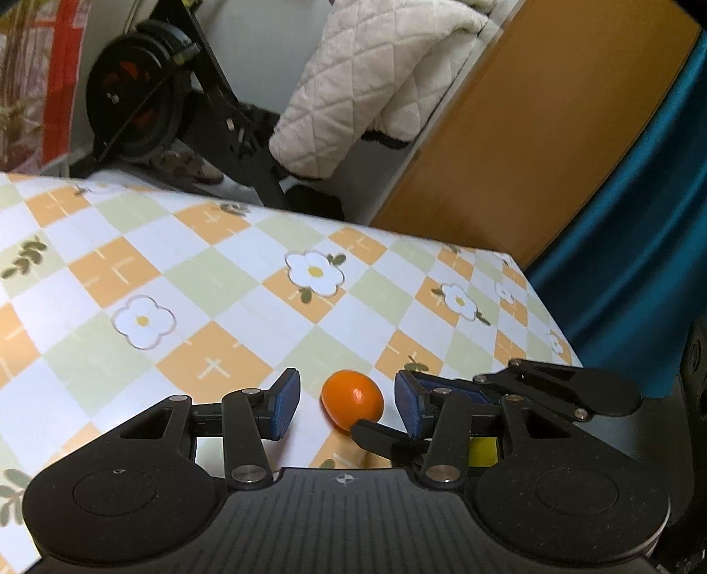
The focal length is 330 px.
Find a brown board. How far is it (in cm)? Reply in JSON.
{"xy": [530, 133], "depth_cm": 42.8}
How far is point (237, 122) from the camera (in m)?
0.619
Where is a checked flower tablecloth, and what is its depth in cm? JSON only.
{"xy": [212, 287], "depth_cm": 23.1}
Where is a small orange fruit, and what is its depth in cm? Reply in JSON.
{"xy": [352, 400], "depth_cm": 18.7}
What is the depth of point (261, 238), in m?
0.291
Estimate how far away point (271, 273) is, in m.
0.268
